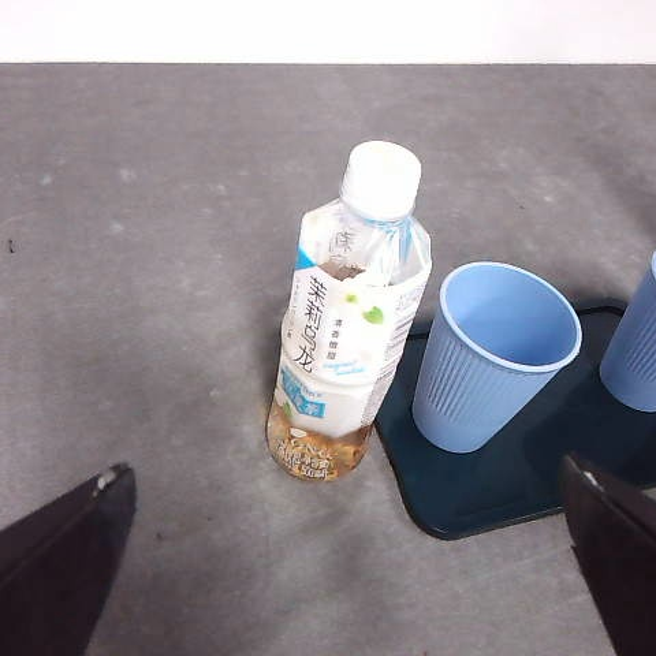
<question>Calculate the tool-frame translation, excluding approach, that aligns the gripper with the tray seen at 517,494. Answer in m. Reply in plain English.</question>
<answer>It's 0.106 metres right and 0.166 metres down.</answer>
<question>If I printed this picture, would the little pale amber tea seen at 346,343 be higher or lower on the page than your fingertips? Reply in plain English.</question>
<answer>In the picture, the little pale amber tea seen at 346,343 appears higher than the fingertips.</answer>
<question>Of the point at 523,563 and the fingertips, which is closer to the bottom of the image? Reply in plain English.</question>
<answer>The point at 523,563 is closer to the bottom edge than the fingertips.</answer>
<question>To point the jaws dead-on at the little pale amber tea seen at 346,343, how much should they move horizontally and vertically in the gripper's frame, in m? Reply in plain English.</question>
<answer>Move 0.002 metres left and 0.035 metres down.</answer>
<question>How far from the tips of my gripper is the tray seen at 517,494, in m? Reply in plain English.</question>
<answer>Looks like 0.302 metres.</answer>
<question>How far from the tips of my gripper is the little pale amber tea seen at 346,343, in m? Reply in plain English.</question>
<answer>Looks like 0.163 metres.</answer>
